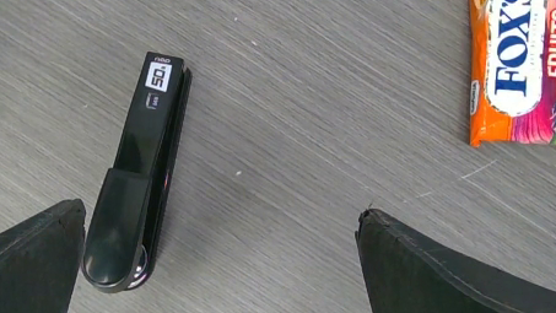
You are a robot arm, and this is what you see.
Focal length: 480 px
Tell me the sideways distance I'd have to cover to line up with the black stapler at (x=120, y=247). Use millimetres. left 54 millimetres
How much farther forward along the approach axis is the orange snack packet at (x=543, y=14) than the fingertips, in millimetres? 189 millimetres
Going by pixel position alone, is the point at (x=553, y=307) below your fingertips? yes
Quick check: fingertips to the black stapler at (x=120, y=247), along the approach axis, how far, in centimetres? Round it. 4 centimetres
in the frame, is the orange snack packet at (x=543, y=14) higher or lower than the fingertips higher
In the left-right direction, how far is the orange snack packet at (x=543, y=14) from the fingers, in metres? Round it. right 0.21 metres
